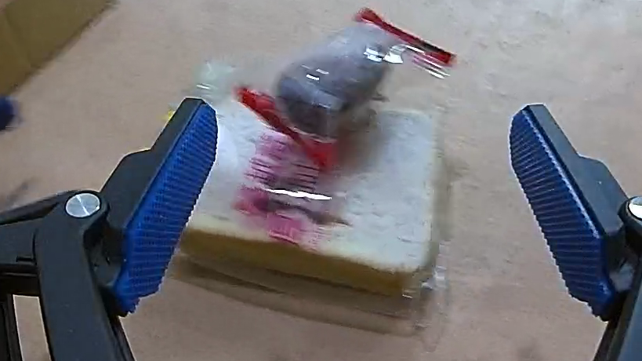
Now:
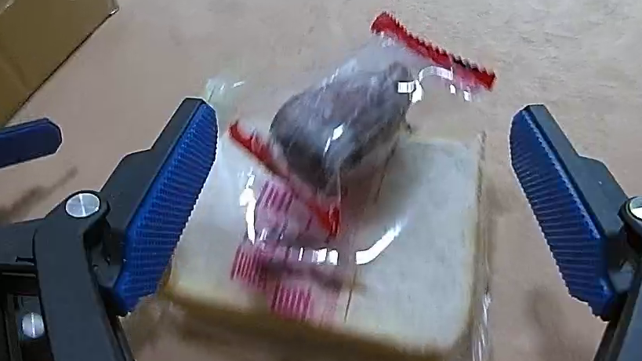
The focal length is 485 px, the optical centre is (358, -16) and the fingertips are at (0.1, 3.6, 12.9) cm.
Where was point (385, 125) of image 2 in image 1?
[368, 87]
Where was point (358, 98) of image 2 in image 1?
[347, 64]
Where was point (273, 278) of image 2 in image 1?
[268, 211]
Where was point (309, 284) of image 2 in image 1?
[299, 215]
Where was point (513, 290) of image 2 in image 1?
[466, 239]
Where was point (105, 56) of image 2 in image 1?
[106, 44]
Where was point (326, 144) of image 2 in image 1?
[321, 97]
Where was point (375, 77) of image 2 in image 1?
[361, 50]
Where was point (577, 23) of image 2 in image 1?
[526, 35]
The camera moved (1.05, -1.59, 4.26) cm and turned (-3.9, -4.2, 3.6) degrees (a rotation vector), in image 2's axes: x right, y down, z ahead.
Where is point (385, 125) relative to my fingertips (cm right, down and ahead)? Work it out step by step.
Match in image 1: (368, 87)
Lens distortion: small
Corrected for the turn = (368, 87) rotated by (3.9, 4.2, -3.6) degrees = (409, 51)
Shift in y = 51 - 125 = -74 px
Pixels from centre = 51 - (-16) = 67 px
Depth = (focal length · move down - pixels from centre · move ahead) / shift = (485 · (-1.59) - 67 · 4.26) / (-74) = (-771.15 - 285.42) / (-74) = -1056.57 / (-74) = 14.3 cm
Right of the camera = (x - centre x) · depth / focal length = (385 - 358) · 14.3 / 485 = 0.8 cm
Down from the camera = (y - centre y) · depth / focal length = (125 - (-16)) · 14.3 / 485 = 4.2 cm
Offset = (right, down, depth) - fingertips = (0.8, 4.2, 14.3) - (0.1, 3.6, 12.9) = (0.7, 0.6, 1.4) cm
Would the fingertips close on that exact spot? maybe
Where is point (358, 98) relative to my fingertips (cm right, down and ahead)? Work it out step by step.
Match in image 1: (347, 64)
Lens distortion: small
Corrected for the turn = (347, 64) rotated by (3.9, 4.2, -3.6) degrees = (386, 30)
Shift in y = 30 - 98 = -68 px
Pixels from centre = 30 - (-16) = 46 px
Depth = (focal length · move down - pixels from centre · move ahead) / shift = (485 · (-1.59) - 46 · 4.26) / (-68) = (-771.15 - 195.96) / (-68) = -967.11 / (-68) = 14.2 cm
Right of the camera = (x - centre x) · depth / focal length = (358 - 358) · 14.2 / 485 = 0.0 cm
Down from the camera = (y - centre y) · depth / focal length = (98 - (-16)) · 14.2 / 485 = 3.3 cm
Offset = (right, down, depth) - fingertips = (0.0, 3.3, 14.2) - (0.1, 3.6, 12.9) = (-0.1, -0.3, 1.3) cm
Would the fingertips close on that exact spot? maybe
